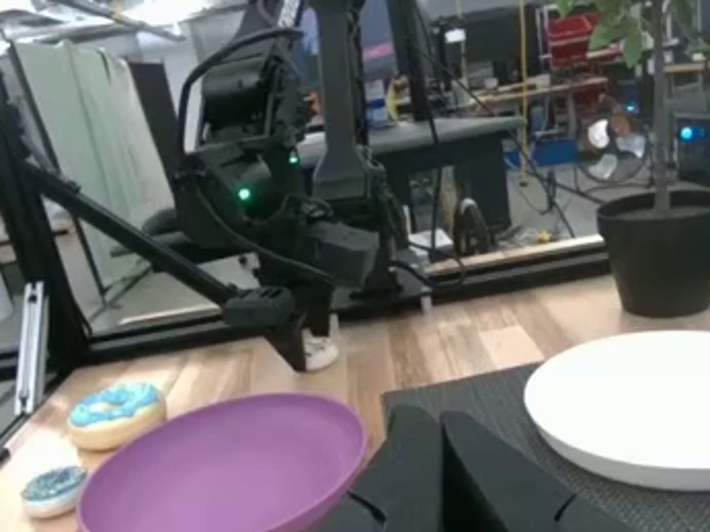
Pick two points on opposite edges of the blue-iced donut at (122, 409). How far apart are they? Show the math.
Real span ≈ 7.7 cm
Opposite edges: (70, 438), (158, 394)
Span in the image = √((158 − 70)² + (438 − 394)²) = 98 px
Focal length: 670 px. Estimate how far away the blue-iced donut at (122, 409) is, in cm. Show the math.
Distance = focal length × real span ÷ span in the image = 670 × 7.7 ÷ 98 = 52.6 cm
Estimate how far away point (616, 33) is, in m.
0.59
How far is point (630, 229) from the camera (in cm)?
58.9
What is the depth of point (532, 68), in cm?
360.7
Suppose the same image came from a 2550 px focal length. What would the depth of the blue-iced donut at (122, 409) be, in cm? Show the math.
Distance = focal length × real span ÷ span in the image = 2550 × 7.7 ÷ 98 = 200.4 cm
